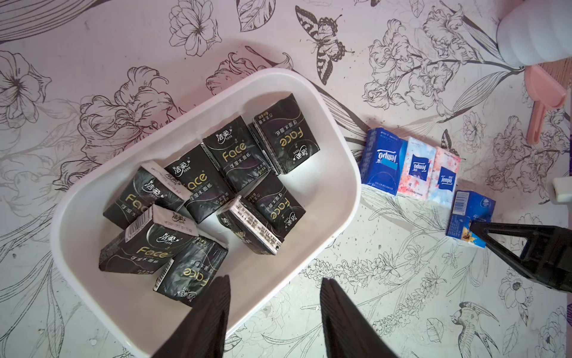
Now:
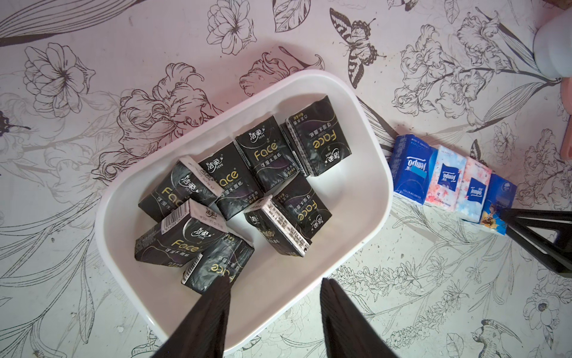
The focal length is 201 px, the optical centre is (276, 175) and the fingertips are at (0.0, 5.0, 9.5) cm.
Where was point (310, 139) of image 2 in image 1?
[276, 138]
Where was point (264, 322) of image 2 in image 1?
[237, 321]
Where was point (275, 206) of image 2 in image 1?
[244, 207]
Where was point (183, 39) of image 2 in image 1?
[144, 42]
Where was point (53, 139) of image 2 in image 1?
[9, 151]
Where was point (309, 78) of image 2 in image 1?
[271, 76]
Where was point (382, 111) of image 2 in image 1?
[353, 106]
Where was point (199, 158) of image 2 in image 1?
[165, 163]
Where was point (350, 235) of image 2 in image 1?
[322, 230]
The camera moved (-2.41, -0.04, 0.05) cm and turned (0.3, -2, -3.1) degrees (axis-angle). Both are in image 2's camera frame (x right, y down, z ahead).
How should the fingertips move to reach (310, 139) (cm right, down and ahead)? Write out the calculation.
Same point in image 1: (276, 138)
Lens distortion: small
With the camera's turn undone = (276, 138) rotated by (-0.3, 2, 3.1) degrees = (285, 139)
Shift in x = 285 - 310 = -25 px
Pixels from centre = 285 - 276 = 9 px
Depth = (focal length × move right - pixels from centre × move ahead) / shift = (201 × (-2.41) - 9 × 0.05) / (-25) = (-484.41 - 0.45) / (-25) = -484.86 / (-25) = 19.4 cm
Right of the camera ≈ 3.2 cm
Down from the camera ≈ -3.2 cm
Offset = (right, down, depth) - fingertips = (3.2, -3.2, 19.4) - (0.0, 5.0, 9.5) = (3.2, -8.2, 9.9) cm
Between the fingers? no
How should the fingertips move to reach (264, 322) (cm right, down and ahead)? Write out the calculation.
Same point in image 1: (237, 321)
Lens distortion: small
With the camera's turn undone = (237, 321) rotated by (-0.3, 2, 3.1) degrees = (236, 319)
Shift in x = 236 - 264 = -28 px
Pixels from centre = 236 - 276 = -40 px
Depth = (focal length × move right - pixels from centre × move ahead) / shift = (201 × (-2.41) - (-40) × 0.05) / (-28) = (-484.41 - (-2)) / (-28) = -482.41 / (-28) = 17.2 cm
Right of the camera ≈ -1.0 cm
Down from the camera ≈ 11.7 cm
Offset = (right, down, depth) - fingertips = (-1.0, 11.7, 17.2) - (0.0, 5.0, 9.5) = (-1.0, 6.7, 7.7) cm
Between the fingers? no
